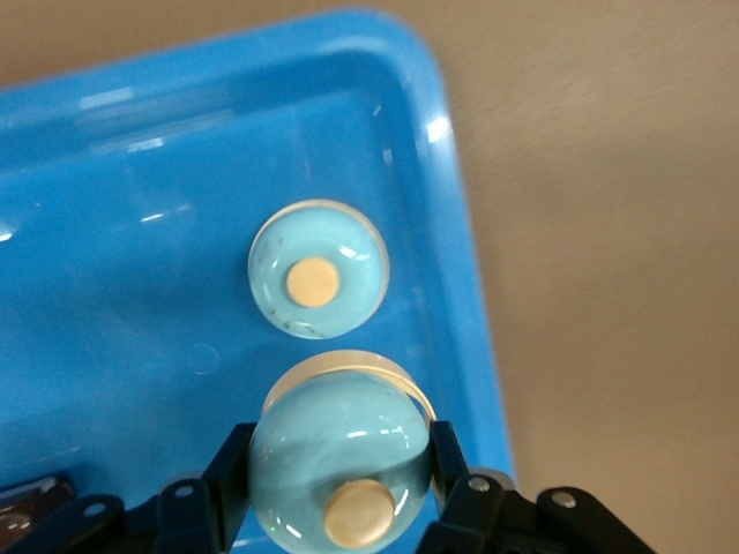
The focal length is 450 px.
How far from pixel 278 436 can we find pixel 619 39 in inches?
8.59

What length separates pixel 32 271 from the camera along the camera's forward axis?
21.4 centimetres

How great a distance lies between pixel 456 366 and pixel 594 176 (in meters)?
0.11

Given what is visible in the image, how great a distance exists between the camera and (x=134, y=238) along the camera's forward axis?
0.694 feet

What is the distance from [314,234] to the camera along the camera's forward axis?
0.18m

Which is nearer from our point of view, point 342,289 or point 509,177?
point 342,289

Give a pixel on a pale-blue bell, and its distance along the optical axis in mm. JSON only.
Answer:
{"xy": [336, 463], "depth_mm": 125}

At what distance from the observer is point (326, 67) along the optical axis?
0.589 ft

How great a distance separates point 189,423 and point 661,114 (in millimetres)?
275

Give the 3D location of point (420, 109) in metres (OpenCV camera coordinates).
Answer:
(0.019, -0.066, 0.174)

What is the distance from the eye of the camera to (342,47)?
0.17m

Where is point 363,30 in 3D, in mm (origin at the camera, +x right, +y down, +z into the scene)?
(-3, -94, 167)

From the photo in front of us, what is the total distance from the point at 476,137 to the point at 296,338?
0.13m

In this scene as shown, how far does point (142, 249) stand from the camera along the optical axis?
0.21 m

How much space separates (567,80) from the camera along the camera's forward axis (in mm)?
202

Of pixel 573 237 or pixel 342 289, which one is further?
pixel 573 237

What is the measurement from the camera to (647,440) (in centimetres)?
23.6
